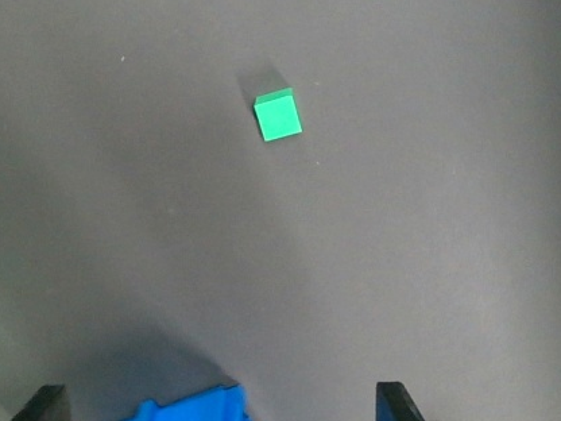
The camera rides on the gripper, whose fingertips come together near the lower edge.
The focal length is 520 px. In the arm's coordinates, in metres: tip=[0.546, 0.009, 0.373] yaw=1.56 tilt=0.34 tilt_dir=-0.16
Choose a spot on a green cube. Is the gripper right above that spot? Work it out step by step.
Green cube: pixel (275, 109)
Going straight down, the gripper lands at: (264, 131)
Offset right in the image: about 0.011 m
Offset up in the image: about 0.020 m
Image right, in the arm's axes = (cos(yaw), sin(yaw)) = (cos(1.56), sin(1.56)) = (0.011, 1.000)
Image up, in the arm's axes = (-sin(yaw), cos(yaw)) = (-1.000, 0.011)
Move = offset right * image right + offset up * image up = 0.011 * (0.011, 1.000) + 0.020 * (-1.000, 0.011) = (-0.020, 0.011) m
Goal = tip + move = (0.546, 0.009) + (-0.020, 0.011) = (0.526, 0.020) m
Length of the move = sqrt((-0.020)^2 + 0.011^2) = 0.023 m
Lined up (within 0.02 m)? 0.023 >= 0.02, so no
